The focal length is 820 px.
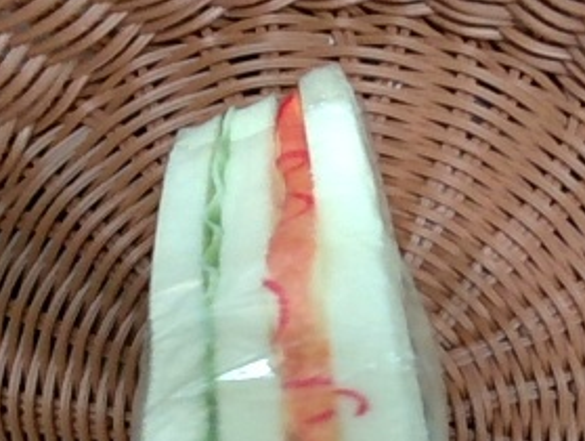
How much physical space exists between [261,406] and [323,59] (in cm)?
10.5

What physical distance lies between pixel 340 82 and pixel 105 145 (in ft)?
0.23

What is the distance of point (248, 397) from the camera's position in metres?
0.15

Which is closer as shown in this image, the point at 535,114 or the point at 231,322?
the point at 231,322

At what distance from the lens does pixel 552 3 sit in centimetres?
19.1

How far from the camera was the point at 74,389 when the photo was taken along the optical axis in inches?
8.99

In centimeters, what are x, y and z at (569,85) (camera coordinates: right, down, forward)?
(7.2, -3.5, 21.0)

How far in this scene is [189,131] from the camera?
19.8 centimetres

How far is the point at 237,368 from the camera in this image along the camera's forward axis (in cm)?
15.0

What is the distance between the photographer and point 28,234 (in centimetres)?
22.7

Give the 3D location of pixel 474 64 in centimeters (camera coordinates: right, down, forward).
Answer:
(4.8, -4.1, 21.4)

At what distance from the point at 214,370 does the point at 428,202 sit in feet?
0.29

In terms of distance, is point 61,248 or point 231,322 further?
point 61,248

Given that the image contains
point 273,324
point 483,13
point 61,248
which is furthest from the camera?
point 61,248

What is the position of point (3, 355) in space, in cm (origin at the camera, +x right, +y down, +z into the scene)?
(-7.9, 3.8, 22.8)

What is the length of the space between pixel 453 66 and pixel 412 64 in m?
0.01

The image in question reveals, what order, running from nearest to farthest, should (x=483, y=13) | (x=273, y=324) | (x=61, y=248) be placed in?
(x=273, y=324) < (x=483, y=13) < (x=61, y=248)

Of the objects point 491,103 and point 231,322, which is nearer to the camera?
point 231,322

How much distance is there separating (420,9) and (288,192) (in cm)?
7.3

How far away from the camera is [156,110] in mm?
220

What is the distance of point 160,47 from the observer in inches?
8.60

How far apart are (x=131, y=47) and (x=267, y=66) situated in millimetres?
35

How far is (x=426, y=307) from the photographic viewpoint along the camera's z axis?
0.710ft
